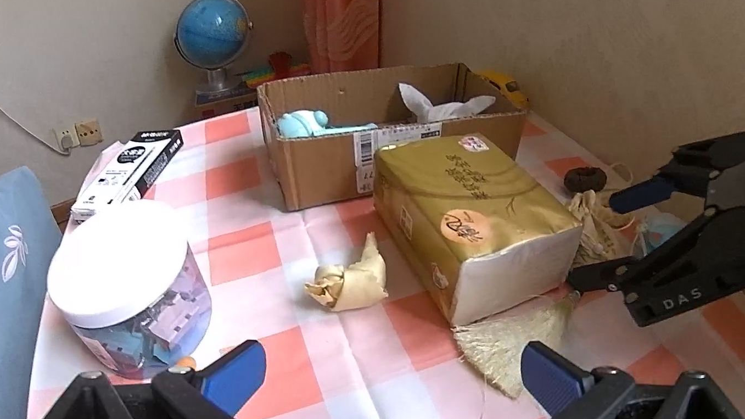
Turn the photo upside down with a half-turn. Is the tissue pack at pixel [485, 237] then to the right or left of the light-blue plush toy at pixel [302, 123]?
left

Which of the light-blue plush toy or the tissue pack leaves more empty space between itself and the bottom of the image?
the light-blue plush toy

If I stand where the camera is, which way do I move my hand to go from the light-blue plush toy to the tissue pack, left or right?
right

